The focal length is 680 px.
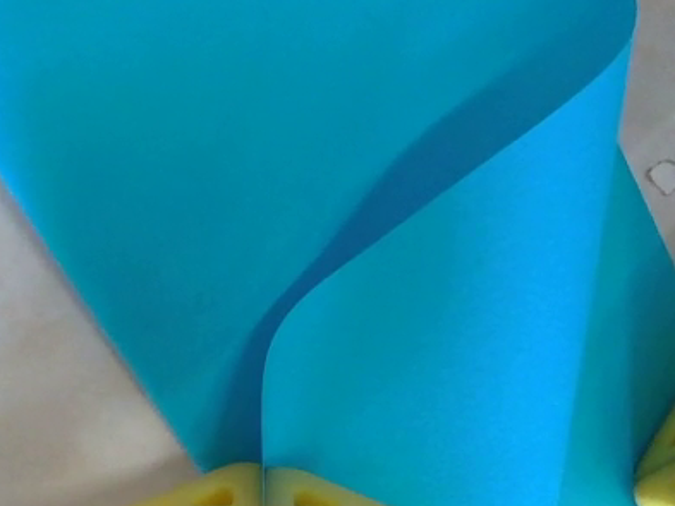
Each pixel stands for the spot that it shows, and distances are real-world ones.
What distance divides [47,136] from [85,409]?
0.036m

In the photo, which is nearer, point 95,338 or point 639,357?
point 95,338

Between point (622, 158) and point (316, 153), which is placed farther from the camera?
point (622, 158)

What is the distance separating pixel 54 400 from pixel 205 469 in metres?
0.023

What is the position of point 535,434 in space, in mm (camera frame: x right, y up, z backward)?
(33, -30, -117)

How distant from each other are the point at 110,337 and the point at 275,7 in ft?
0.174

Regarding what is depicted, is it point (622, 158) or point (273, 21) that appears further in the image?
point (622, 158)

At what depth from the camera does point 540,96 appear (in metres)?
0.123

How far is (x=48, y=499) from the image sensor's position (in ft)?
0.272

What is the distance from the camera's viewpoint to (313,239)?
0.331 feet

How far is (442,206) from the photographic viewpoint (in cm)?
10.9

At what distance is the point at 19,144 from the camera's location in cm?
8.1

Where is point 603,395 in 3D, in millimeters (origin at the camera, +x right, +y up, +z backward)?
(48, -26, -129)

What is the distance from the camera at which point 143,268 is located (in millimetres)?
89

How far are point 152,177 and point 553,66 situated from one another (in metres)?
0.076

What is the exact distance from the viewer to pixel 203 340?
0.303 ft

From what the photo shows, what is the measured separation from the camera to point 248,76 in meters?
0.096

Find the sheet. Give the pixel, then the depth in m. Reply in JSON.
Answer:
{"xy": [237, 96], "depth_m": 0.095}
